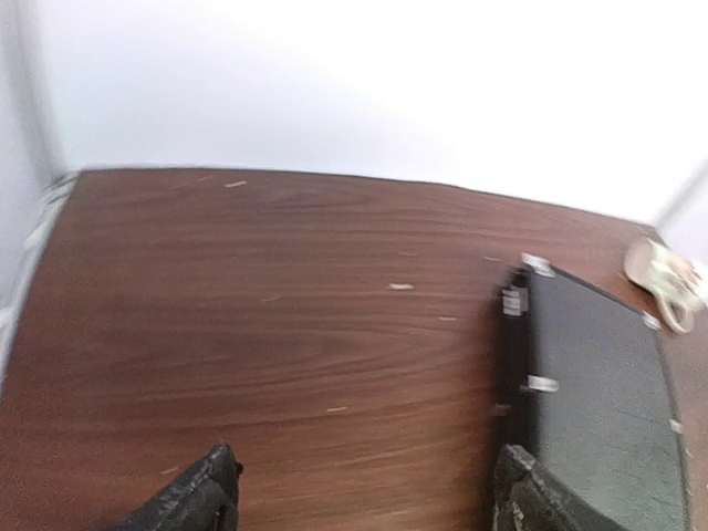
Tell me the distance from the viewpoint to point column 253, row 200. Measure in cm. 38.5 centimeters
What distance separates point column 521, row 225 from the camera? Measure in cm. 49.9 centimeters
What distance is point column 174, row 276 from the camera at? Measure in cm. 30.0 centimeters
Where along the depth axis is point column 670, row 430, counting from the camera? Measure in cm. 25.3 centimeters
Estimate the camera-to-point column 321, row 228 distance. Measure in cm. 38.5 centimeters
